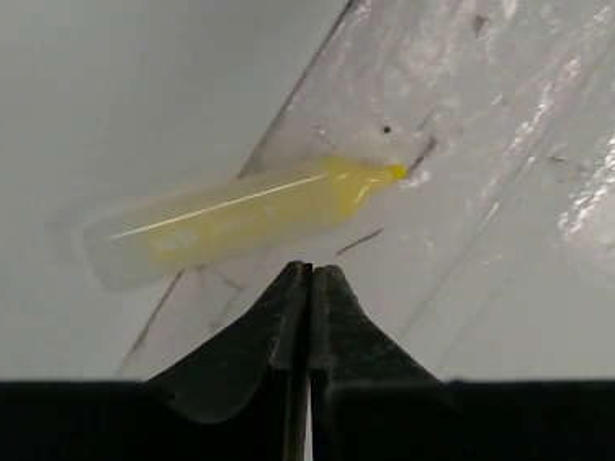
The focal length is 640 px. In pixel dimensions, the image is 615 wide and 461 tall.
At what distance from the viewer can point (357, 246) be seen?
232 mm

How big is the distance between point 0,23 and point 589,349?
0.26 meters

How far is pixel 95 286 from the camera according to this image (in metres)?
0.21

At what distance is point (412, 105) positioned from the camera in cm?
21.7

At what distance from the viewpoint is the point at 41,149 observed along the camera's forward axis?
0.19 meters

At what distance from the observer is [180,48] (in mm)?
193

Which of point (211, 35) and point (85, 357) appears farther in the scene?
point (85, 357)

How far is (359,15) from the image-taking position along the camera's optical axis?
0.20 m

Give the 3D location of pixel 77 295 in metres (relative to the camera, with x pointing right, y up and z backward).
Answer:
(-0.075, -0.021, -0.213)

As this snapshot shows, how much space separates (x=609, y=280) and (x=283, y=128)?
0.16 m

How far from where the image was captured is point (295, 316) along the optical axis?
0.12m

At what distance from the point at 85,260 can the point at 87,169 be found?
31mm

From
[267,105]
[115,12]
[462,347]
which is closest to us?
[115,12]

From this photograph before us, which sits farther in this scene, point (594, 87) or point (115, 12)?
point (594, 87)

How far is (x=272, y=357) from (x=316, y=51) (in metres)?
0.14

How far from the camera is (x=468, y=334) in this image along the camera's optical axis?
260mm

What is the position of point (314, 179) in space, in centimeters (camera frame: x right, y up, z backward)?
(0.3, 1.7, -21.0)

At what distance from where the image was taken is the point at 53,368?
0.22 m

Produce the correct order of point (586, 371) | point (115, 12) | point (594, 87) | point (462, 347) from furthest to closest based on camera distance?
point (586, 371) → point (462, 347) → point (594, 87) → point (115, 12)

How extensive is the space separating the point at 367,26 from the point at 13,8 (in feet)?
0.34

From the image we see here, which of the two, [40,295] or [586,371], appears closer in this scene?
[40,295]

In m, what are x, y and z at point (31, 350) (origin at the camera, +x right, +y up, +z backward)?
(-0.091, -0.040, -0.216)

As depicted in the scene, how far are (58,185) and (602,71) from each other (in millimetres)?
195
